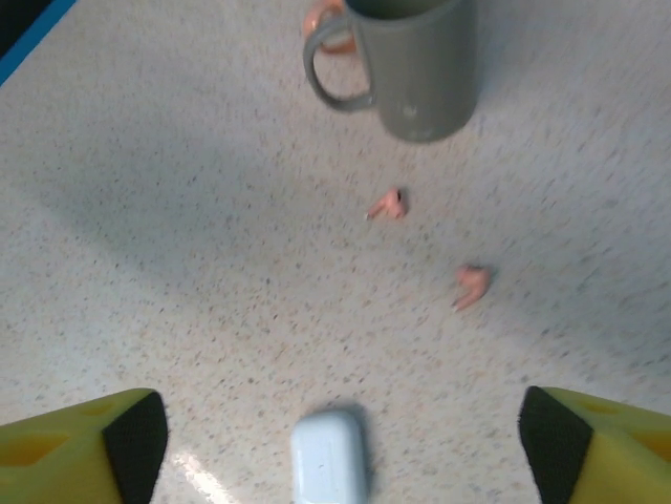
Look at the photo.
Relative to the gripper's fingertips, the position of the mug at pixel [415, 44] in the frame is higher.
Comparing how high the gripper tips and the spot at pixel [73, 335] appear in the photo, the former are lower.
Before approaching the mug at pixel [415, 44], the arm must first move 4.3 cm right and 7.7 cm up.
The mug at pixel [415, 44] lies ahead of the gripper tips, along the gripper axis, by 19.4 cm.
